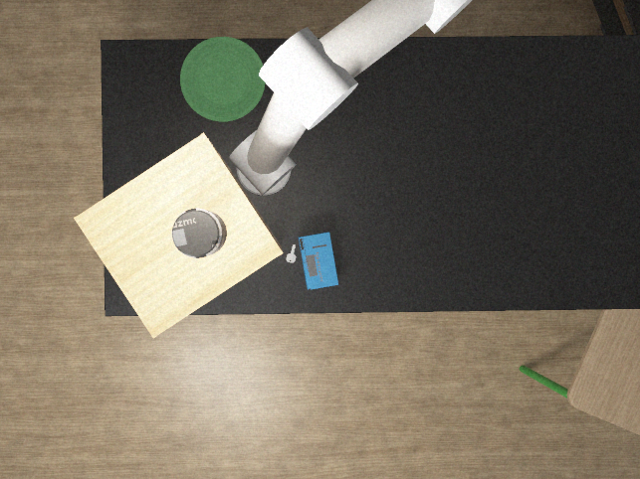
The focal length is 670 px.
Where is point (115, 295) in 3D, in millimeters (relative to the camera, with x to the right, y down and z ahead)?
(-522, 144, 1701)

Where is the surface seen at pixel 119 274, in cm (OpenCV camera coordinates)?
(-34.3, 6.1, 114.2)

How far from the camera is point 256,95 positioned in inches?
67.06

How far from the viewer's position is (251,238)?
115.6cm

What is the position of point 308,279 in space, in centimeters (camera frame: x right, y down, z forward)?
(-3.0, 10.0, 167.2)

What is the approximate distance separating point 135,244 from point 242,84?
0.707m

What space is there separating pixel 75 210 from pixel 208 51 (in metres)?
1.123

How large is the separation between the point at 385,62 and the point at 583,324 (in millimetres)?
1482

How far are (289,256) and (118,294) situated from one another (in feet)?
1.463

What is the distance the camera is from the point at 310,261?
1.672 metres

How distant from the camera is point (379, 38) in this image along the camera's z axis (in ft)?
3.376

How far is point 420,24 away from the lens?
1.070 meters

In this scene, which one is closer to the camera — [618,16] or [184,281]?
[184,281]

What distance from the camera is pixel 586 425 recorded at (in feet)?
8.763

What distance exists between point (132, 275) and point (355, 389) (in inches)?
63.87

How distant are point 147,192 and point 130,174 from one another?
59.3cm

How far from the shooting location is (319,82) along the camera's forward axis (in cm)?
98.6

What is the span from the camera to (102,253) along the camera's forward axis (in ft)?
3.738

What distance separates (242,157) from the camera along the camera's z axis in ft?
4.870
